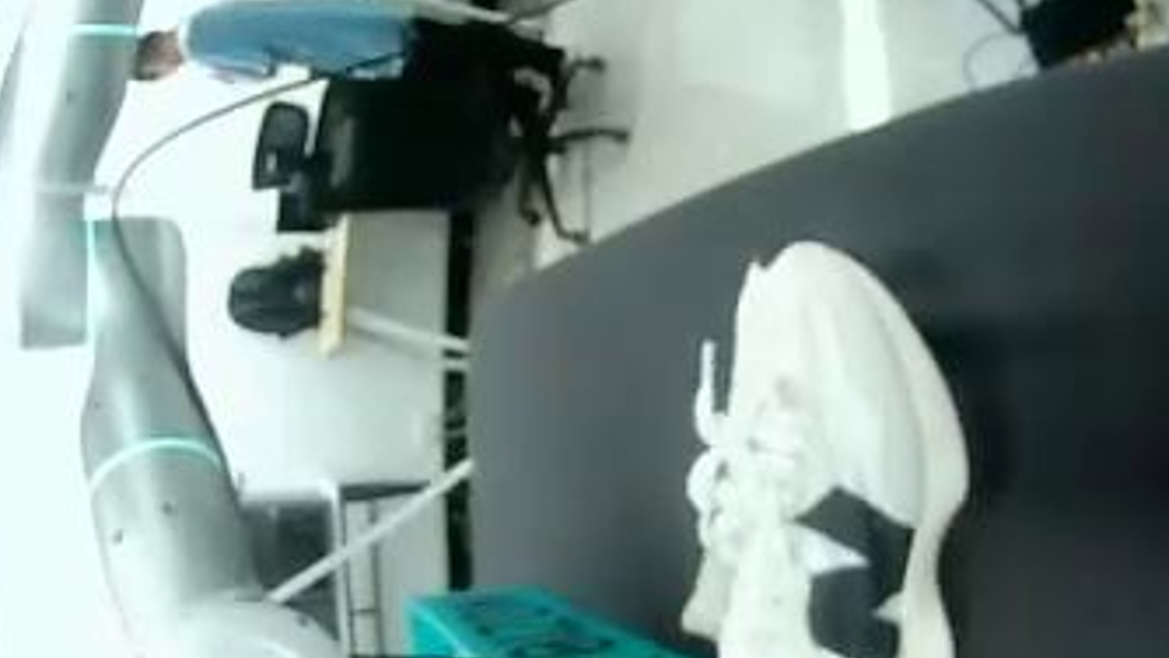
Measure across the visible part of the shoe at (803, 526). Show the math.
Physical size: about 12.1 cm
Endpoints: (701, 526), (946, 526)
Size in the image = 946 - 701 = 245 px
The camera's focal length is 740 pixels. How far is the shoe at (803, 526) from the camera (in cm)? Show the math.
Distance from the camera = focal length * physical size / size in the image = 740 * 12.1 / 245 = 36.5 cm
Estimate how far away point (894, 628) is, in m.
0.353
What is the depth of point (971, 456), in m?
0.383
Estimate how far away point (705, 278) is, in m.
0.584
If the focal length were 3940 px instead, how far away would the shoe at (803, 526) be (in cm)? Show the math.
Distance from the camera = focal length * physical size / size in the image = 3940 * 12.1 / 245 = 194.6 cm
